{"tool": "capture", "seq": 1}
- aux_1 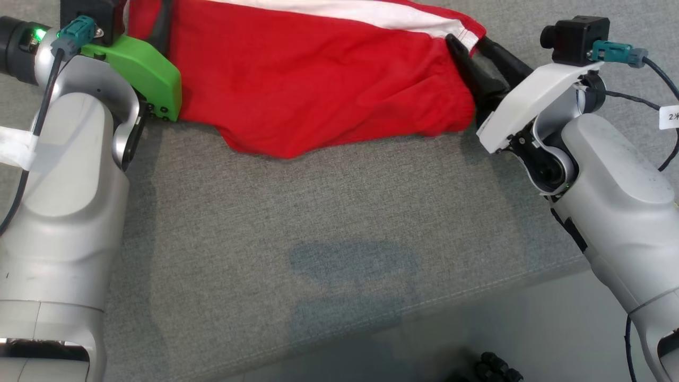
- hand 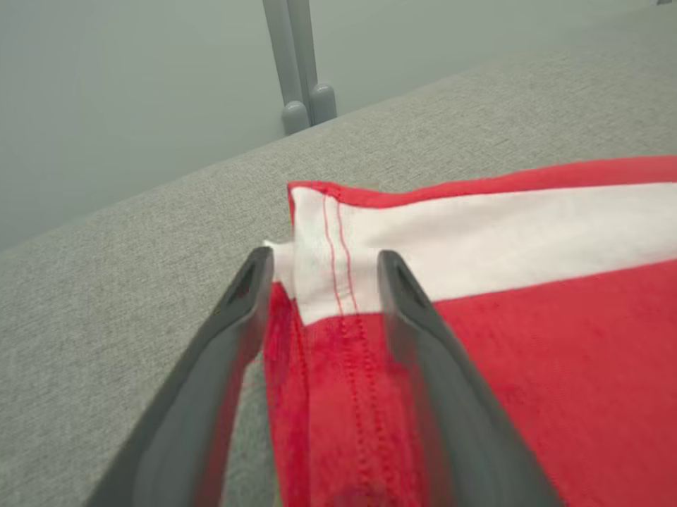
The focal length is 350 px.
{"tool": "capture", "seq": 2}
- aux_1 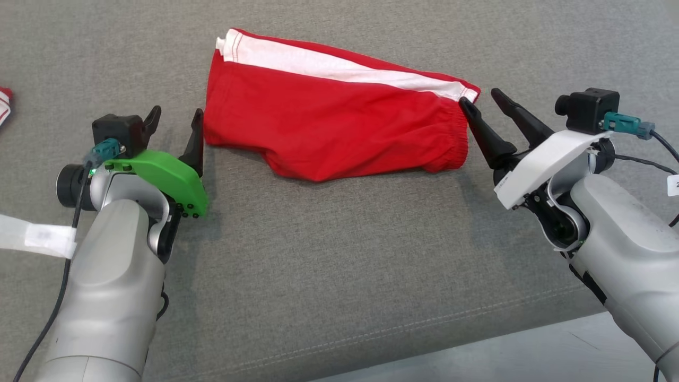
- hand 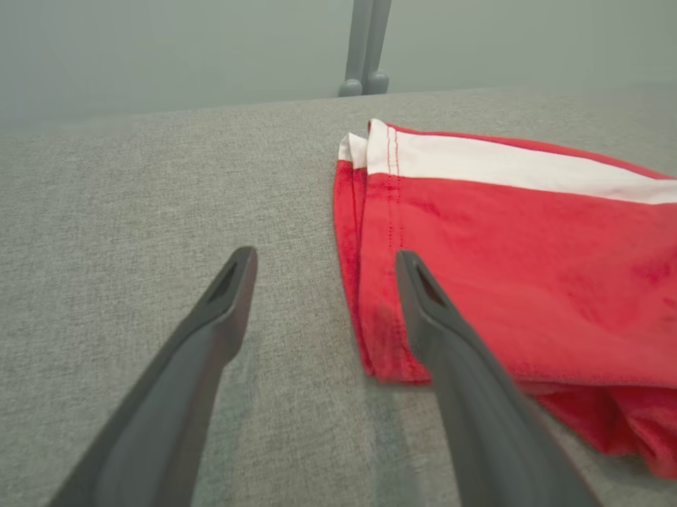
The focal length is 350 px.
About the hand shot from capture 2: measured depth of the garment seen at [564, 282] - 148 mm.
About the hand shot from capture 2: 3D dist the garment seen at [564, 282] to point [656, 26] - 907 mm.
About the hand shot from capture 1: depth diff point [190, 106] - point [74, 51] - 98 mm.
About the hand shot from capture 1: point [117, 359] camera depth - 116 mm.
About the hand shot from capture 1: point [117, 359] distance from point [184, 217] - 78 mm.
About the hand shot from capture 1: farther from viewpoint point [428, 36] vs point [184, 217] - Point [428, 36].
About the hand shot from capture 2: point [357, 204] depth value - 174 mm.
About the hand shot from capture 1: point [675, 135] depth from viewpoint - 183 mm.
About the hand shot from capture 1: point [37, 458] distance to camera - 95 mm.
